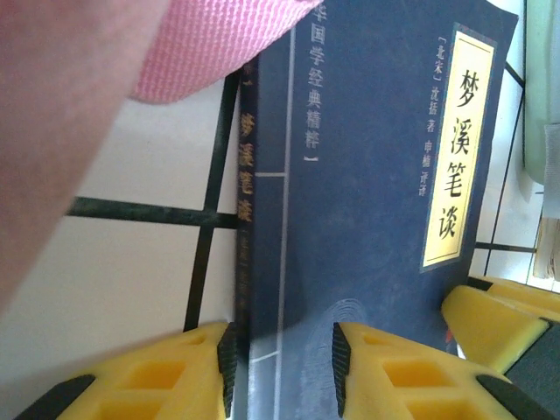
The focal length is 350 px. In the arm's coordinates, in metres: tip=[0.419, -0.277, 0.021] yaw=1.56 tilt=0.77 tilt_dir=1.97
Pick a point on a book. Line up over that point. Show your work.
Book: at (377, 175)
Where the gripper would land: (280, 336)
Offset right in the picture: about 0.038 m
Offset up in the picture: about 0.042 m
Picture right, in the arm's axes = (cos(yaw), sin(yaw)) = (cos(1.56), sin(1.56)) = (0.011, 1.000)
Picture up, in the arm's axes = (-sin(yaw), cos(yaw)) = (-1.000, 0.011)
Move = offset right * picture right + offset up * picture up = 0.038 * (0.011, 1.000) + 0.042 * (-1.000, 0.011) = (-0.042, 0.038) m
Target = tip + move = (0.419, -0.277) + (-0.042, 0.038) = (0.377, -0.239) m
Length of the move = sqrt((-0.042)^2 + 0.038^2) = 0.057 m
Already lined up (within 0.02 m)? 0.057 >= 0.02, so no
